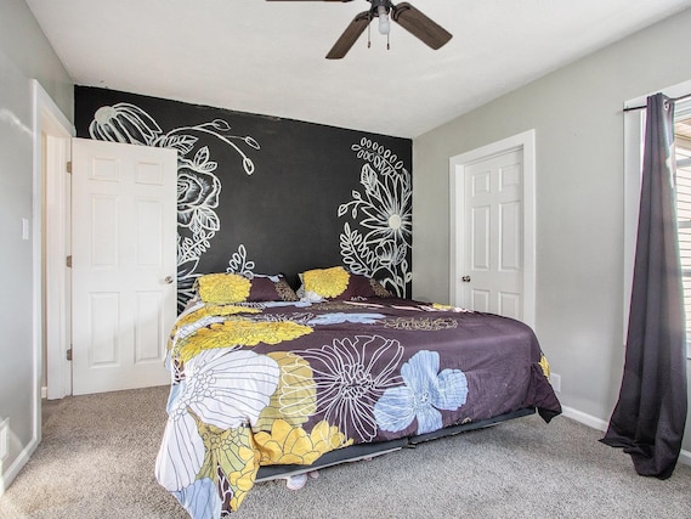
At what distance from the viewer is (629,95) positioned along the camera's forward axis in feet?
7.62

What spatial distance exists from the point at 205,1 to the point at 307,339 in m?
1.84

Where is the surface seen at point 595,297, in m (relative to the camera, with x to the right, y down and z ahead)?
(1.62, 0.24, 2.50)

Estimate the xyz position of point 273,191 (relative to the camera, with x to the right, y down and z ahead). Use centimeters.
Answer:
(-70, -66, 372)

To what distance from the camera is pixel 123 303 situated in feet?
10.0

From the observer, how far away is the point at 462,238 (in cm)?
367

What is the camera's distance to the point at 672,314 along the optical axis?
1969 mm

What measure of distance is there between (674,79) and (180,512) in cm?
324

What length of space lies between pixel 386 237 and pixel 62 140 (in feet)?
9.89

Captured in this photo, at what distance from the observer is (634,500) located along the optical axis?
1.67 metres

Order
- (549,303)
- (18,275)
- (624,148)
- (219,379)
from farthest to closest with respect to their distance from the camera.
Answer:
(549,303)
(624,148)
(18,275)
(219,379)

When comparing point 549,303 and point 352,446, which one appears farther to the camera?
point 549,303

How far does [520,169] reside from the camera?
3.09 metres

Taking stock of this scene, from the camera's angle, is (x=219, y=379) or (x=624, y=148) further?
(x=624, y=148)

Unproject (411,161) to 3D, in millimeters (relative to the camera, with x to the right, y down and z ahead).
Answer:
(743, -1117, 4360)

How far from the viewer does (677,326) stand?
1.94m

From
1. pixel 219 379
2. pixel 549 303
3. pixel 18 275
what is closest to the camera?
pixel 219 379

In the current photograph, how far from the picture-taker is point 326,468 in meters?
1.90

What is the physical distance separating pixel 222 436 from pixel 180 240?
2310mm

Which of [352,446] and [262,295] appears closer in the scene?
[352,446]

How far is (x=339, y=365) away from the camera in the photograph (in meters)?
1.69

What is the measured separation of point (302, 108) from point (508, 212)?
2035 millimetres

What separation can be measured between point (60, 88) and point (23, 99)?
0.84 m
